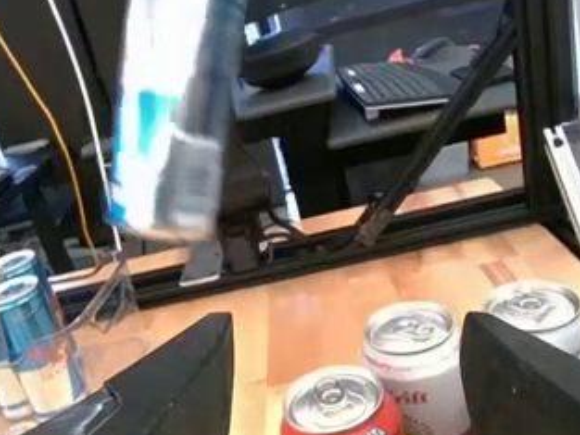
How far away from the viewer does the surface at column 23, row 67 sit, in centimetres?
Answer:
Approximately 300 centimetres
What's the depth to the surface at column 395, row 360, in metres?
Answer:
Approximately 0.34 metres
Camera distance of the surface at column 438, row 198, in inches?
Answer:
Approximately 32 inches
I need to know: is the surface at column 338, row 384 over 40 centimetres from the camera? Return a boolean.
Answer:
False
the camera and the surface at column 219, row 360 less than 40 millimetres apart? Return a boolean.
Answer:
False
